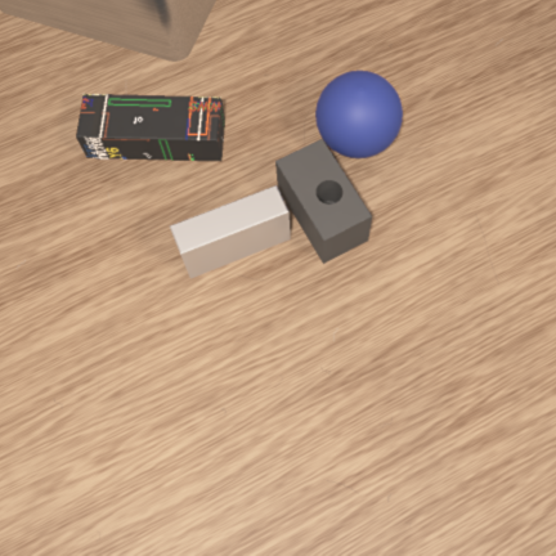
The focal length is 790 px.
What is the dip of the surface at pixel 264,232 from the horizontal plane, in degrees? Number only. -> 90
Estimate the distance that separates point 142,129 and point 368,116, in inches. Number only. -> 5.8
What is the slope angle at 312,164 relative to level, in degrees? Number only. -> 0
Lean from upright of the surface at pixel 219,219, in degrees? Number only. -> 90
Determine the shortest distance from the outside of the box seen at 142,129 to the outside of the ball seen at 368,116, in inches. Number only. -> 2.5
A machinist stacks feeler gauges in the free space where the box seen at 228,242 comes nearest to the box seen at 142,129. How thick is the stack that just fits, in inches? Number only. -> 2.0
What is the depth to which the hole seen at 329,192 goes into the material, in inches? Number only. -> 1.1
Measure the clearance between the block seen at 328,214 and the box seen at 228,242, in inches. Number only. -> 0.3
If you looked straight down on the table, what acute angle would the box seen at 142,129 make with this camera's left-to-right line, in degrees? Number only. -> 3
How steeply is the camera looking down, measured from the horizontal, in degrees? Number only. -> 69
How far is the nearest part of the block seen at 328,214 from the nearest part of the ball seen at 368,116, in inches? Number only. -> 0.2
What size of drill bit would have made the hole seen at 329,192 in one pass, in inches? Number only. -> 0.7
